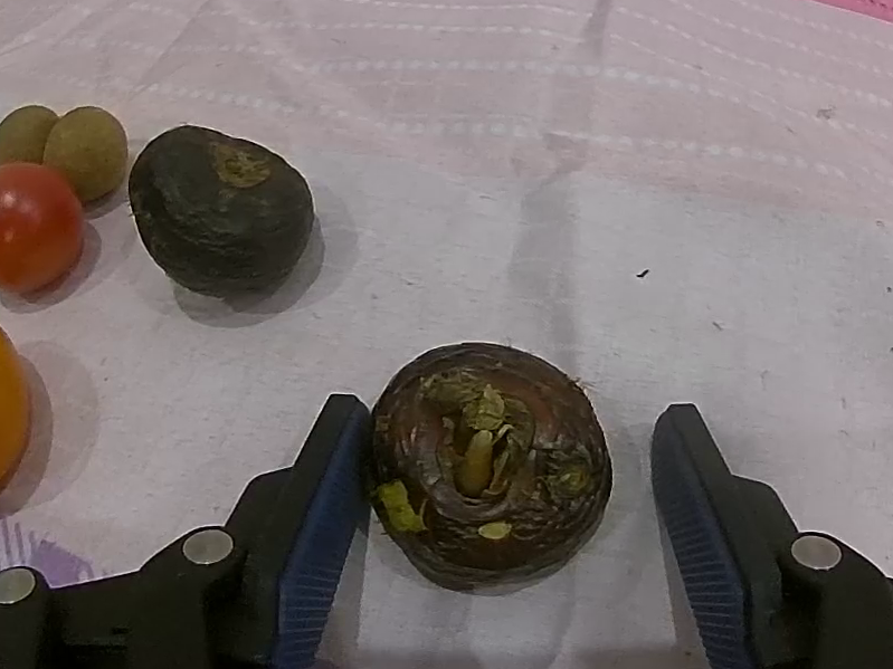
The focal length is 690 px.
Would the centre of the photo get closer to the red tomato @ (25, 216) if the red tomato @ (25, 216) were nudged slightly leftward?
No.

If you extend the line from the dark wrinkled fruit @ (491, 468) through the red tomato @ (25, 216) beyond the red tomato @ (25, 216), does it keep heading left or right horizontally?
Left.

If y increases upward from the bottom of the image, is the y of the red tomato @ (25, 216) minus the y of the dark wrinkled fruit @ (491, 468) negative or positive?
Positive.

